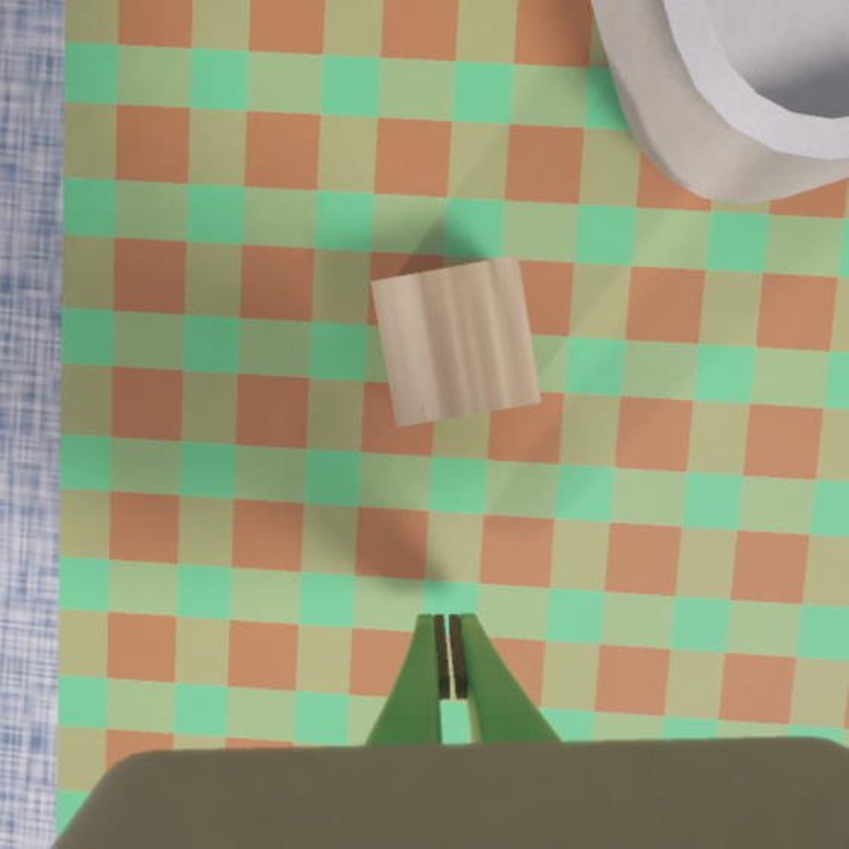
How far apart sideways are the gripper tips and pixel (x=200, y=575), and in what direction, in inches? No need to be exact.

Looks like 2 in to the left.

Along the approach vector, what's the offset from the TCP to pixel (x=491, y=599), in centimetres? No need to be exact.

It's 1 cm.

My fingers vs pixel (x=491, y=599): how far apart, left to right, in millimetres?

Should be 11 mm to the right.

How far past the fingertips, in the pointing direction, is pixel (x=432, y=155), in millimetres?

Looks like 14 mm.

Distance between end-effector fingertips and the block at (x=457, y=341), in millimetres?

It's 60 mm.

